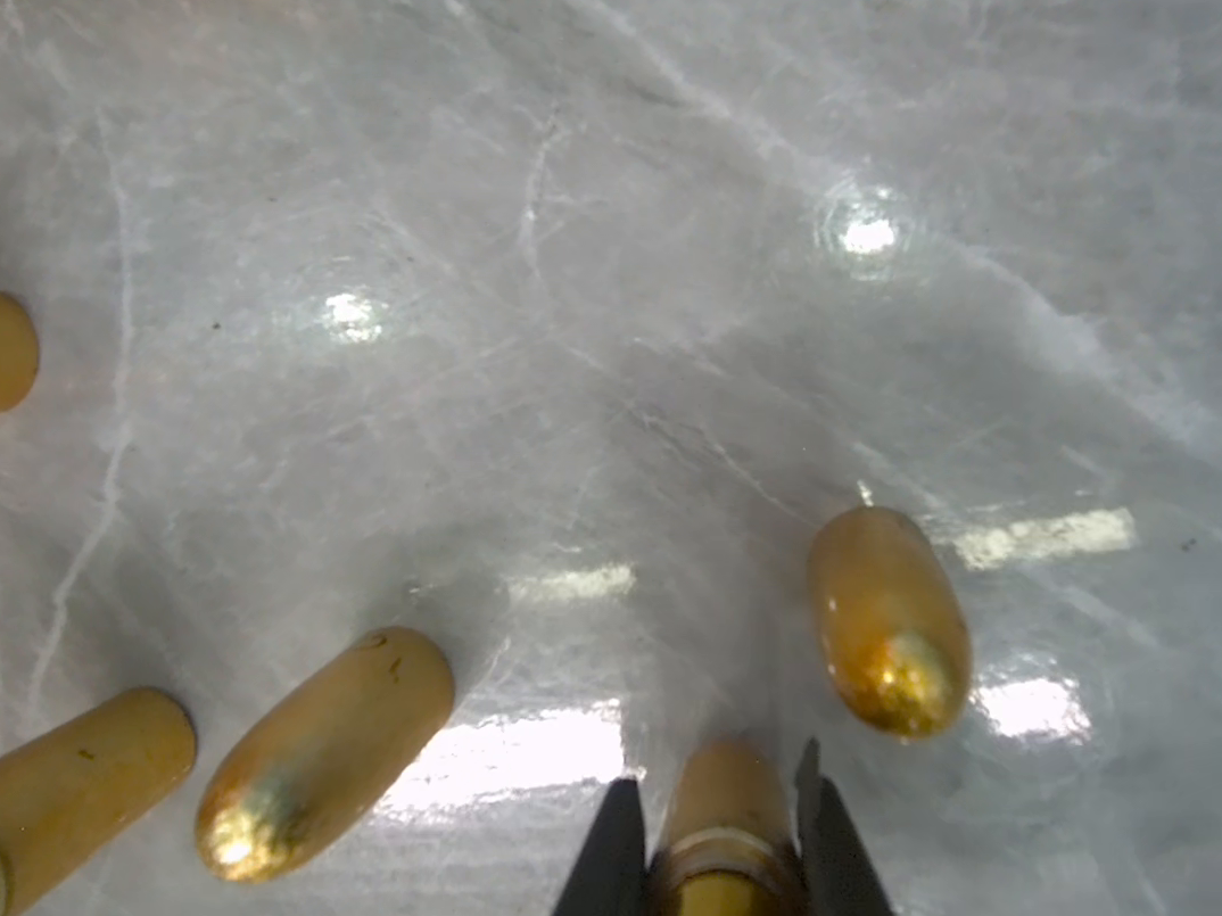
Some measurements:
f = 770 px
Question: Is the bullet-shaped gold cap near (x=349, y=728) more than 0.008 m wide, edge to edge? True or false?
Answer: True.

